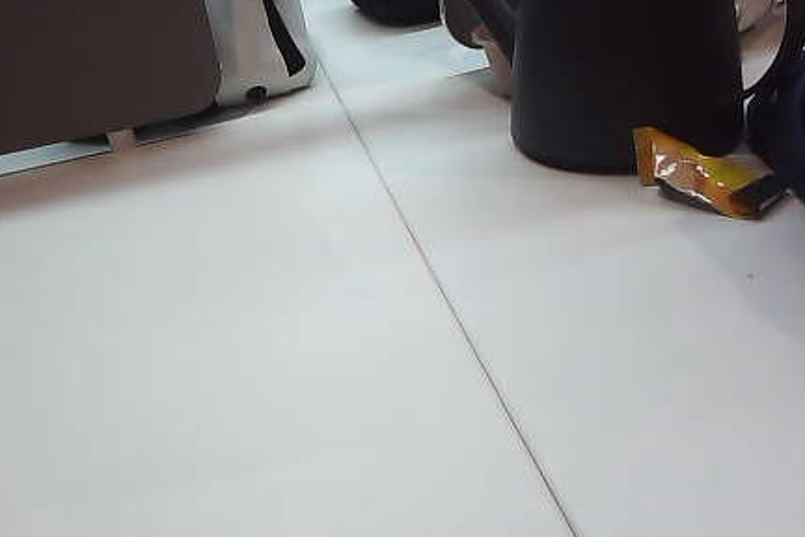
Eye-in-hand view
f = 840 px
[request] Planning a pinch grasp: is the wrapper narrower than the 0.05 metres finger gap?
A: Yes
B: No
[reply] A: Yes
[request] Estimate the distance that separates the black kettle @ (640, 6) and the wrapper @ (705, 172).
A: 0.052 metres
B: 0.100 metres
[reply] B: 0.100 metres
